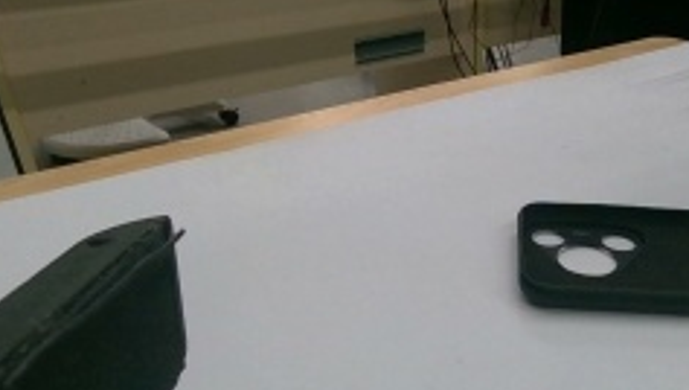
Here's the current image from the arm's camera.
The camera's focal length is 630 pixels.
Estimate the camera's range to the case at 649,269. approximately 11.3 inches
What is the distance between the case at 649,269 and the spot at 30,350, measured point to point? approximately 11.1 inches
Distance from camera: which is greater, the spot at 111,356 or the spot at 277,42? the spot at 277,42
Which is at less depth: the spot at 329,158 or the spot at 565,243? the spot at 565,243
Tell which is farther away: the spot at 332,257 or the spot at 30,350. the spot at 332,257
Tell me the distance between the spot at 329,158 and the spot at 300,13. approximately 46.4 inches
